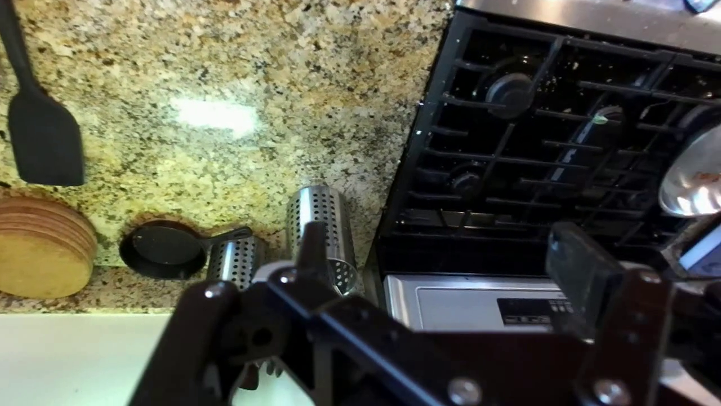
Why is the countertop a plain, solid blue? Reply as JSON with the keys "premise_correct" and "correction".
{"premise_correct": false, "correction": "The countertop isn't solid blue; it is speckled in tan, brown and dark tones, like granite."}
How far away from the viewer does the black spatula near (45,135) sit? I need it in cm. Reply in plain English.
The camera sees the black spatula near (45,135) at a depth of 63.7 centimetres.
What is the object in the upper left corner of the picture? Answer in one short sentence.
It is a black spatula.
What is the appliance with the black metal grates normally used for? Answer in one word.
Cooking
